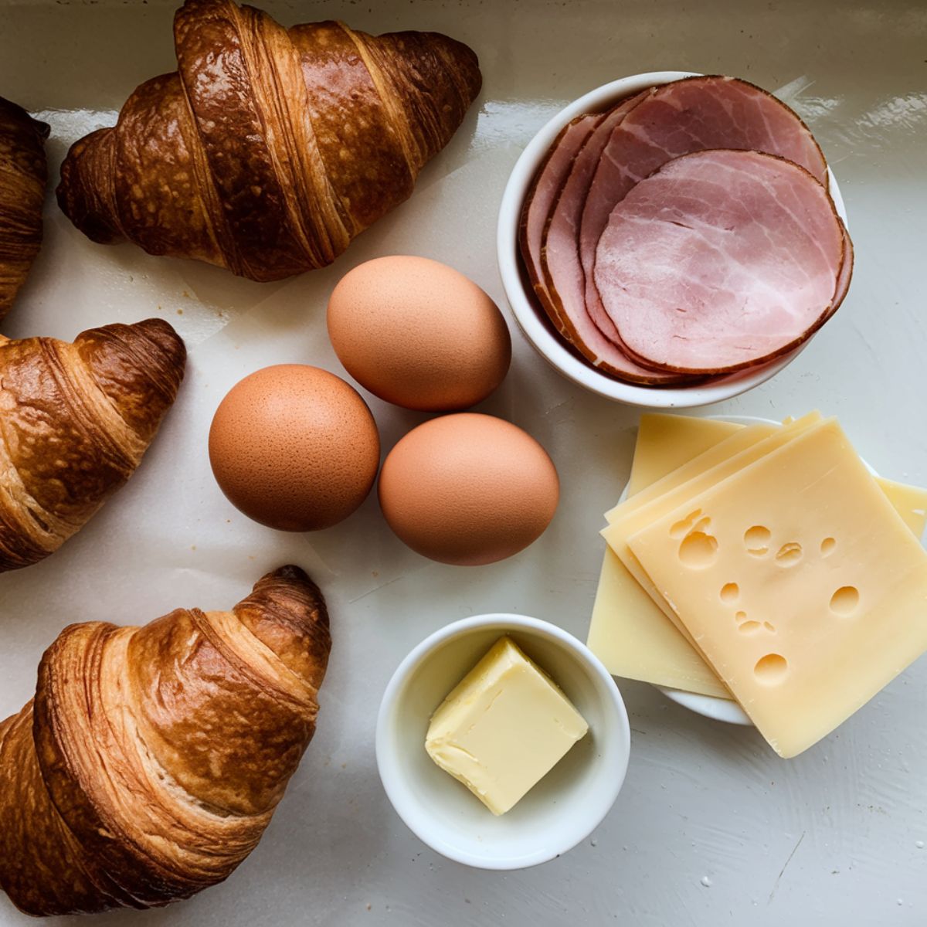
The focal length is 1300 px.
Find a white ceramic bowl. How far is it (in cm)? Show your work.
Position in the image: (534, 312)
Endpoints: (543, 129), (660, 407)
Span in the image = √((660 − 543)² + (407 − 129)²) = 302 px
Real span ≈ 9.5 cm
Distance from the camera = focal length × real span ÷ span in the image = 1300 × 9.5 ÷ 302 = 40.9 cm
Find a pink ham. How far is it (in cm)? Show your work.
Position in the image: (572, 273)
Endpoints: (597, 125), (602, 370)
Span in the image = √((602 − 597)² + (370 − 125)²) = 245 px
Real span ≈ 7.8 cm
Distance from the camera = focal length × real span ÷ span in the image = 1300 × 7.8 ÷ 245 = 41.4 cm
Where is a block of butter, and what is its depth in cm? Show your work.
Position in the image: (502, 728)
Endpoints: (471, 791), (534, 663)
Span in the image = √((534 − 471)² + (791 − 663)²) = 143 px
Real span ≈ 4.5 cm
Distance from the camera = focal length × real span ÷ span in the image = 1300 × 4.5 ÷ 143 = 40.9 cm
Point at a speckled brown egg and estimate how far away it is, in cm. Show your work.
Position in the image: (419, 334)
Endpoints: (332, 293), (504, 375)
Span in the image = √((504 − 332)² + (375 − 293)²) = 191 px
Real span ≈ 5.9 cm
Distance from the camera = focal length × real span ÷ span in the image = 1300 × 5.9 ÷ 191 = 40.2 cm
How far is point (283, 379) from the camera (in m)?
0.404
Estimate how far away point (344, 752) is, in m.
0.451
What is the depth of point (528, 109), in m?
0.452
